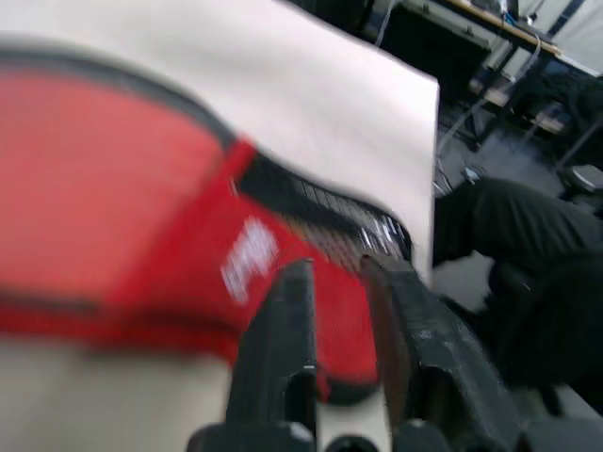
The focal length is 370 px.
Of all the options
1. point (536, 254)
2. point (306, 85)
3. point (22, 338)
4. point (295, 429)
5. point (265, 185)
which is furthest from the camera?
point (536, 254)

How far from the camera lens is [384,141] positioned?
0.341 m

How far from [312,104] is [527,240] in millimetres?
660

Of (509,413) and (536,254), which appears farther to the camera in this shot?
(536,254)

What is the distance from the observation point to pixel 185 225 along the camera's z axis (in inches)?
6.85

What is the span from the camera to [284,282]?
0.083 m

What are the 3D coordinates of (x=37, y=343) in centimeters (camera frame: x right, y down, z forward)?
(-9.5, 4.1, 13.2)

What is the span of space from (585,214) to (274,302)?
946 millimetres

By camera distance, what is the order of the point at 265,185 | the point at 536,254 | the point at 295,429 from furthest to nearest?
1. the point at 536,254
2. the point at 265,185
3. the point at 295,429

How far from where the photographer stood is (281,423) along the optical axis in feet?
0.171

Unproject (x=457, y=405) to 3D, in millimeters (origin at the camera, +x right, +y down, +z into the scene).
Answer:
(25, 29, 60)

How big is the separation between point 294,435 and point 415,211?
25.4cm

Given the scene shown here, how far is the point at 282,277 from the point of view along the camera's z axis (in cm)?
8.6

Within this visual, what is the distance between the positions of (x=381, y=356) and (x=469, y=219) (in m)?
0.845

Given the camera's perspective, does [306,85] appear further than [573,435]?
Yes

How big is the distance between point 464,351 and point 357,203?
0.176 m

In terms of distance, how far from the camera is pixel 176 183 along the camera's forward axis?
0.185 m

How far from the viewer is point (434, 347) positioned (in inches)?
2.53

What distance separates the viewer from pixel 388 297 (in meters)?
0.076

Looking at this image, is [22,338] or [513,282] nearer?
[22,338]

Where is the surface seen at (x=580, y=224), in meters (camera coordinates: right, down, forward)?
(0.584, -0.009, 0.770)

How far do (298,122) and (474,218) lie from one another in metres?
0.658

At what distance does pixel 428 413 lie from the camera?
6.4 centimetres
